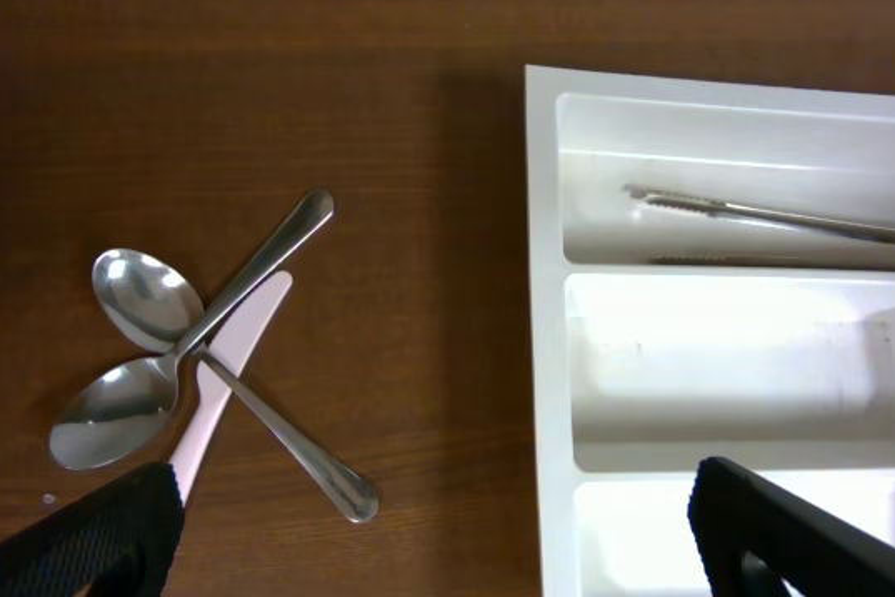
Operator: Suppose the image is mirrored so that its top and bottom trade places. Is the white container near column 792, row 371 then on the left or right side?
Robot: right
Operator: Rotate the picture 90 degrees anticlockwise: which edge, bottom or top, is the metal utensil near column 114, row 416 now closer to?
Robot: bottom
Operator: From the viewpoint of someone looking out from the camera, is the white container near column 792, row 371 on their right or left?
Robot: right
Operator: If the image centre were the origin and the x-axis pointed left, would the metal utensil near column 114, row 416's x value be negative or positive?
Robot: positive
